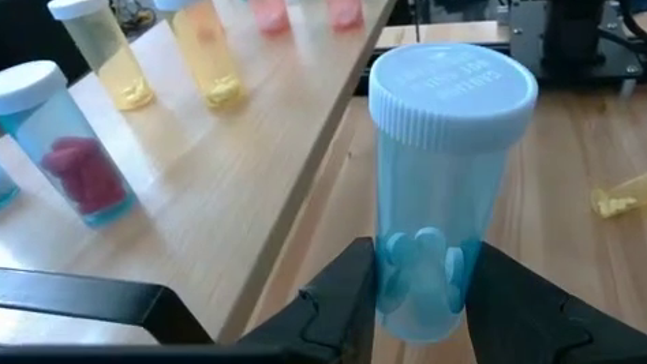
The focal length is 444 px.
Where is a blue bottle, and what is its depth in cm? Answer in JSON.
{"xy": [445, 194], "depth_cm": 8.0}
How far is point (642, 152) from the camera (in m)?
0.370
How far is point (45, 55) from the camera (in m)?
2.513
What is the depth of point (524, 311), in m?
0.070
